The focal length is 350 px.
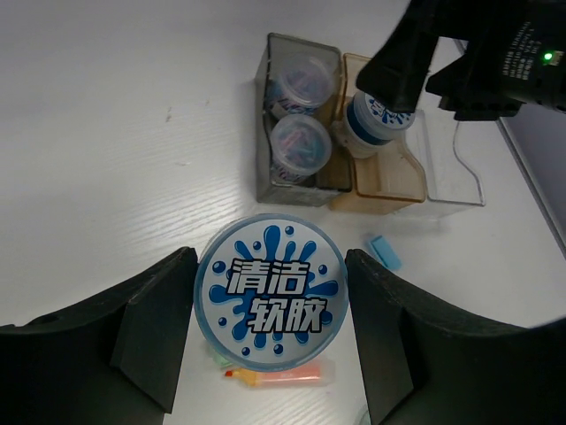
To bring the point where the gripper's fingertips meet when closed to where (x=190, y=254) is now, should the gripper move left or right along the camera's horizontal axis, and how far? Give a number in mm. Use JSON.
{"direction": "left", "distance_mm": 32}

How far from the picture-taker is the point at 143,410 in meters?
0.092

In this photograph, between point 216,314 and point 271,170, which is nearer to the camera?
point 216,314

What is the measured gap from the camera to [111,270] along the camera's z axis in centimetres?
29.4

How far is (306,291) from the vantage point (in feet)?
0.443

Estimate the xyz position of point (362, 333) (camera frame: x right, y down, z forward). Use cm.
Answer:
(2.7, 4.0, 12.0)

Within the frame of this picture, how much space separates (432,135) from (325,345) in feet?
1.333

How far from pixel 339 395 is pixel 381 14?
19.54 inches

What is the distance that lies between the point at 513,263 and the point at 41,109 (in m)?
0.564

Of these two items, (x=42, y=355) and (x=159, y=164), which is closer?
(x=42, y=355)

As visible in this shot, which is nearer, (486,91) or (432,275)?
(486,91)

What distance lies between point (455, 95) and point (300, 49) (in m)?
0.172

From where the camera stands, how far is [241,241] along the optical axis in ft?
0.430

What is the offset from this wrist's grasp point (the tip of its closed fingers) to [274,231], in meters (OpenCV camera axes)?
(0.002, -0.011, -0.016)

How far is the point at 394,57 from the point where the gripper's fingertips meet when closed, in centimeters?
18.9

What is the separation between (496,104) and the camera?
26.0 cm

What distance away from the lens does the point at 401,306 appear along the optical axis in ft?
0.274

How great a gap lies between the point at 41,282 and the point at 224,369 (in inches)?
6.57

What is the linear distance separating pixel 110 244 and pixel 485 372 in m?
0.308

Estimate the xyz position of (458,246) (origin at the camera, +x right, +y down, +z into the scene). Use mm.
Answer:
(216, 36, 429)

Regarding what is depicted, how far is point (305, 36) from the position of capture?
434 mm

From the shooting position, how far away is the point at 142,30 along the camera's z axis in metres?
0.363

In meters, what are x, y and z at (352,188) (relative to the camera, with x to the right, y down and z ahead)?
(0.062, -0.027, 0.323)

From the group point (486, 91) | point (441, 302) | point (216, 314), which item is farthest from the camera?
point (486, 91)

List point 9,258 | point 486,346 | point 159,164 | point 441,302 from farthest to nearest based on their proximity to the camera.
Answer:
1. point 159,164
2. point 9,258
3. point 441,302
4. point 486,346

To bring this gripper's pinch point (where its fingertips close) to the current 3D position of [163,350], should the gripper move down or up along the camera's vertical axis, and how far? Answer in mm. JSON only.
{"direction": "down", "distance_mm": 25}

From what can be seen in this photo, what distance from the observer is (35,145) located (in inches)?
11.81
